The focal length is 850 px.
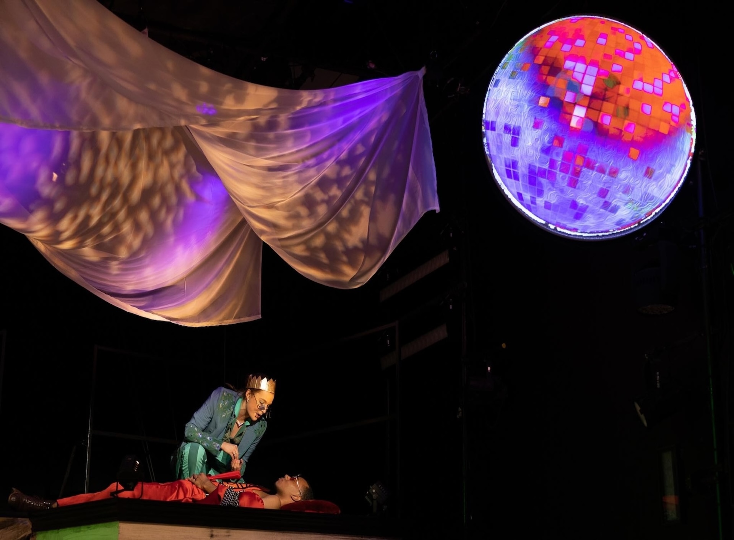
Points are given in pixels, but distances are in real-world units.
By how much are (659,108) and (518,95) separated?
1.53ft

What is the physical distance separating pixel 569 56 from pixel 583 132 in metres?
0.27

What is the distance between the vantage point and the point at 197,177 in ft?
13.2

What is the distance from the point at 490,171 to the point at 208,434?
2.50m

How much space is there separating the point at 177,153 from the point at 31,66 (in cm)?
114

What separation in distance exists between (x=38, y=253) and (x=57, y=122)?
3.10m

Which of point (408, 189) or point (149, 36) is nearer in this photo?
point (408, 189)

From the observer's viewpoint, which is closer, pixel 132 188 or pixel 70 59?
pixel 70 59

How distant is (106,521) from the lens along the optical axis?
3377 millimetres

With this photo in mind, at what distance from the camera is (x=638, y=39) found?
2904mm

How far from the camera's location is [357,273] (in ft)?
12.2

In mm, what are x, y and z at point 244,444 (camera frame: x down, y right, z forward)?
(1022, -718, 5000)

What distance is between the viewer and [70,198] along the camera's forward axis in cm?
343

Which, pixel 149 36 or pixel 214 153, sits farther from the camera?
pixel 149 36

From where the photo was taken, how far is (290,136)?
11.4ft

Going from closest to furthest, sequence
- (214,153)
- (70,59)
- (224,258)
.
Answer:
(70,59) → (214,153) → (224,258)

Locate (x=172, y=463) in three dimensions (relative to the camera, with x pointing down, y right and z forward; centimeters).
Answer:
(110, -110, 486)

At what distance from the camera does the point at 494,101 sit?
308 cm

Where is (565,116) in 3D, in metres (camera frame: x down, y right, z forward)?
(-0.50, 0.65, 2.79)

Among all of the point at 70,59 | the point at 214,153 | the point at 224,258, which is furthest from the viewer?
the point at 224,258

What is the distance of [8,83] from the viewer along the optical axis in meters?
2.72

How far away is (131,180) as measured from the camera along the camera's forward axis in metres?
3.67

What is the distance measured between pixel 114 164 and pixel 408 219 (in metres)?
1.26
